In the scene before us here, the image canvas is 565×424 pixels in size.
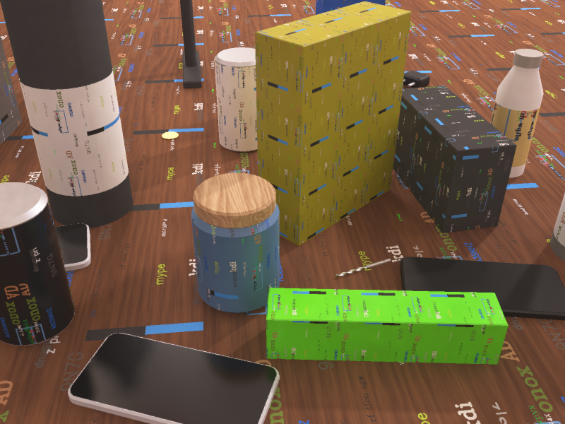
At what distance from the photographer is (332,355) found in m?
0.475

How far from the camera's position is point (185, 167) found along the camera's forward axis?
75.0cm

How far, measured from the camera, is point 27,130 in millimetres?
839

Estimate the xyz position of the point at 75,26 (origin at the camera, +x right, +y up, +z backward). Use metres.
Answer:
(-0.184, 0.165, -0.530)

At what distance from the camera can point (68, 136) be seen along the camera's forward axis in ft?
1.893

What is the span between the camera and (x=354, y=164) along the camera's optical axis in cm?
62.5

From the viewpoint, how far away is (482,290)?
53.8 cm

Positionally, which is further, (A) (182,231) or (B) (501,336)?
(A) (182,231)

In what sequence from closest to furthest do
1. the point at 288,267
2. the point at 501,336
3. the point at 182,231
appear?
the point at 501,336, the point at 288,267, the point at 182,231

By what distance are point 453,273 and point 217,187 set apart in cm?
23.7

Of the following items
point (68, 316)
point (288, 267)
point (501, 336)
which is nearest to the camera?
point (501, 336)

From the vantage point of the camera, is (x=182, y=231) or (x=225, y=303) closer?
(x=225, y=303)

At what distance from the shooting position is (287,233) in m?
0.613

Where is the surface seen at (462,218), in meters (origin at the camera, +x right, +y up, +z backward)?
(0.189, -0.007, -0.623)

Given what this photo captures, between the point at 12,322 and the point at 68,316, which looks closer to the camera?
the point at 12,322

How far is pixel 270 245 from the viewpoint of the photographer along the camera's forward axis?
1.629 ft

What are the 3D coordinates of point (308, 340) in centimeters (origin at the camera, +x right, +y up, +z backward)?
(2.0, -10.1, -46.6)

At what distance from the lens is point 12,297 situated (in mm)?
458

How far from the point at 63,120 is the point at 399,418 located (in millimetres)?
401

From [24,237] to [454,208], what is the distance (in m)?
0.407

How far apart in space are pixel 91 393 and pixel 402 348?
0.781 feet

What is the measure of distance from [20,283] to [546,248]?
493 millimetres

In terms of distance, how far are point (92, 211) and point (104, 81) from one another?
0.453ft
